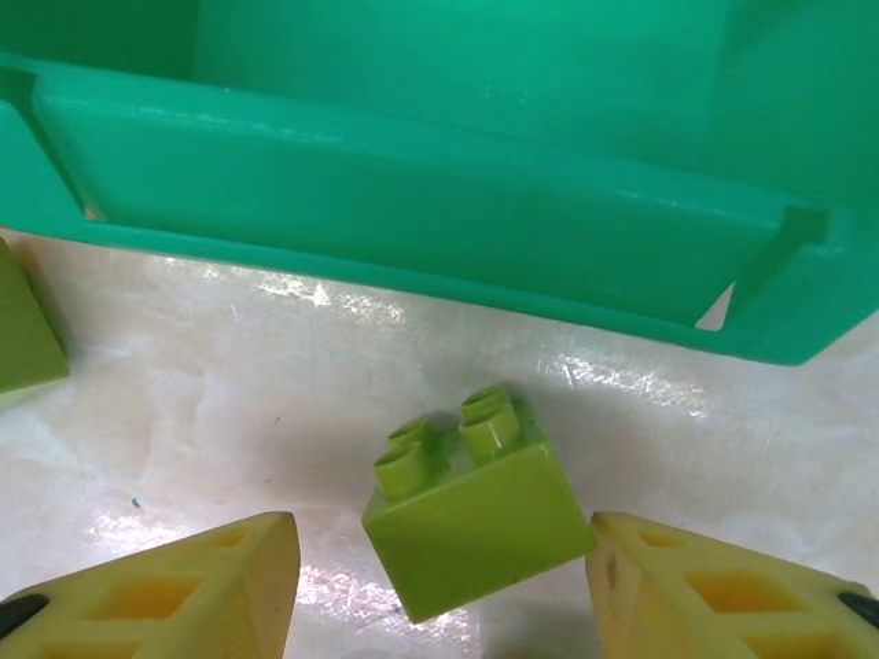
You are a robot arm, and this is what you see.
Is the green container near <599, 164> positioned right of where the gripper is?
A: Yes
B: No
A

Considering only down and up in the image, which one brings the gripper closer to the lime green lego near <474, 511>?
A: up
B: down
A

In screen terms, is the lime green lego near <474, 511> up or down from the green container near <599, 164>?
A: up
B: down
B

